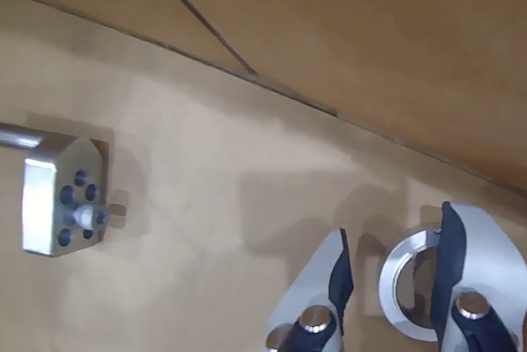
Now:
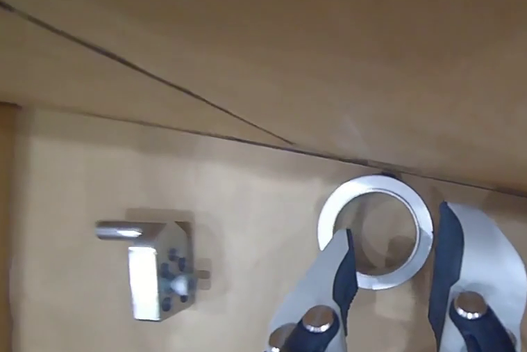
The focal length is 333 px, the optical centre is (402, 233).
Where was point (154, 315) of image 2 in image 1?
[46, 248]
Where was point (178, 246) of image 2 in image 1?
[89, 169]
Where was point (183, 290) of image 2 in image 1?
[88, 223]
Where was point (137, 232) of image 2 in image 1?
[36, 141]
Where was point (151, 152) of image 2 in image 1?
[71, 49]
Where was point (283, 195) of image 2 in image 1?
[231, 131]
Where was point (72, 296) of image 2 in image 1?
out of view
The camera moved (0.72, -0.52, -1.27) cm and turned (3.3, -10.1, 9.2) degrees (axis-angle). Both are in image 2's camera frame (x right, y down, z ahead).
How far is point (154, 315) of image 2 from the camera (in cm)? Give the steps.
Match in image 1: (46, 248)
Lens distortion: too large to triangulate
Depth by eye ≈ 14.0 cm
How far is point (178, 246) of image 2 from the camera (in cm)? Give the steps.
Match in image 1: (89, 169)
Lens distortion: too large to triangulate
Depth by eye ≈ 15.2 cm
